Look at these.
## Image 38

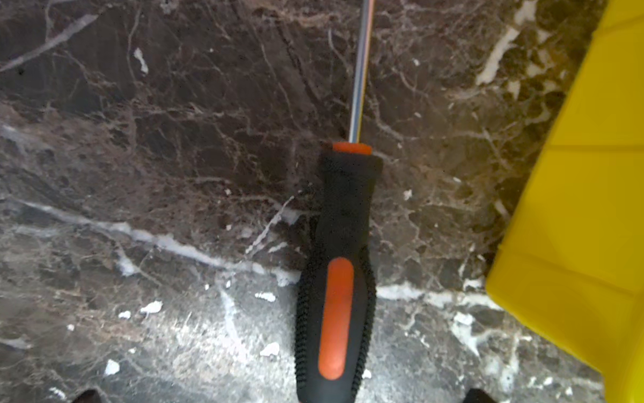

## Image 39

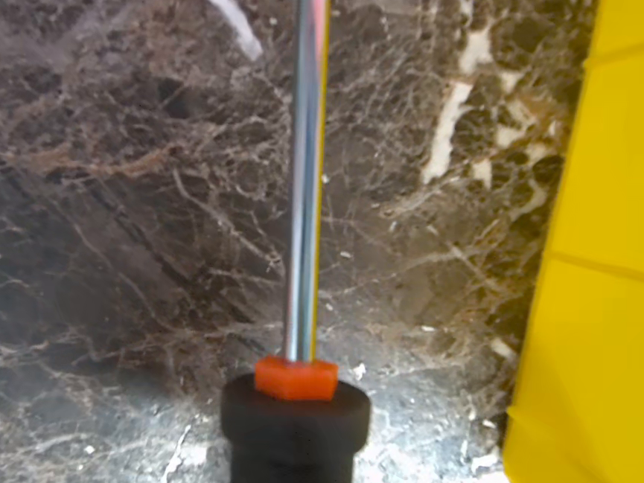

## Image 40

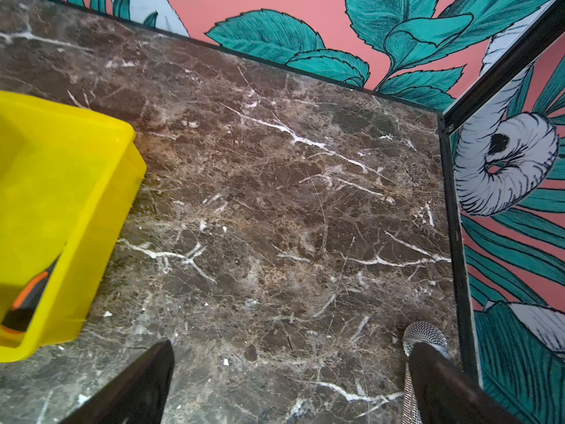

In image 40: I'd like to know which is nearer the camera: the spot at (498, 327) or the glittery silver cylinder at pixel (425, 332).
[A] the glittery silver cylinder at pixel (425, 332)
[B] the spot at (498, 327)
A
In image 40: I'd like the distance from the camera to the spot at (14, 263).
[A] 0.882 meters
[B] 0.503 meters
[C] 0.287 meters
C
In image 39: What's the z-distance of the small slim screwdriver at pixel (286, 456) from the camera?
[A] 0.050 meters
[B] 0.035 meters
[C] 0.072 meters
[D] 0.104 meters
C
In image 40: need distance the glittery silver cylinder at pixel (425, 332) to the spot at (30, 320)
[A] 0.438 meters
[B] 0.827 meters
A
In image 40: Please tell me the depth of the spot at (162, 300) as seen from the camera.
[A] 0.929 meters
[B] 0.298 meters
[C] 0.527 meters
B
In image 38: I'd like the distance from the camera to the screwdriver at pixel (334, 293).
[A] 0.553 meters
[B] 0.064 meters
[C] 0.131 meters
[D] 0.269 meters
C
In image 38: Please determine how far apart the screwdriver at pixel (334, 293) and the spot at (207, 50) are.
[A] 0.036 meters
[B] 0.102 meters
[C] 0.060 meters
B
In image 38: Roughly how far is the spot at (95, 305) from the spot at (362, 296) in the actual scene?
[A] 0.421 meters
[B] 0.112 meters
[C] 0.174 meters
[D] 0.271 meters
B
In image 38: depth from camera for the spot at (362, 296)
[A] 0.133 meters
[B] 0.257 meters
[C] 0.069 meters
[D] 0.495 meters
A
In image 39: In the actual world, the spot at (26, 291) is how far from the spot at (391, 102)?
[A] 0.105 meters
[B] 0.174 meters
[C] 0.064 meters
A
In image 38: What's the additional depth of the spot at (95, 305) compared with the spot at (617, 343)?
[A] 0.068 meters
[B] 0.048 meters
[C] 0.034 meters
C
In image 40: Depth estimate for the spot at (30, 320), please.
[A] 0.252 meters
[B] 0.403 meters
A
